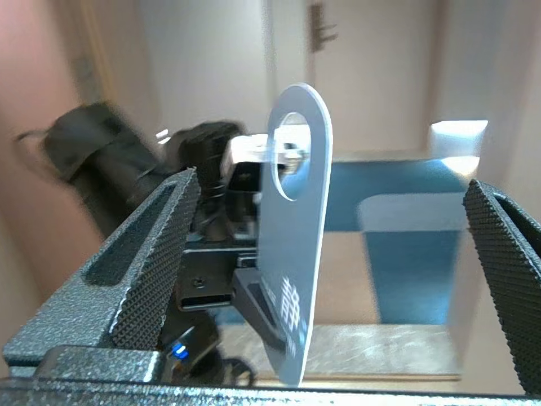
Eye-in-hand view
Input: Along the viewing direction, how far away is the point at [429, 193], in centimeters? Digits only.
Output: 230.4
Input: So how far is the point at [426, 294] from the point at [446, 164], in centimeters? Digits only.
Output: 149.9
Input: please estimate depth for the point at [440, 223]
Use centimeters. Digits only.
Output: 198.8
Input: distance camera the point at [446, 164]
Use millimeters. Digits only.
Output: 2659
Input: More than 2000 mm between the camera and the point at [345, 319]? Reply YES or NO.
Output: NO
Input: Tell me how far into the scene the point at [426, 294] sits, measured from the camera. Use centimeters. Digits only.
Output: 150.3
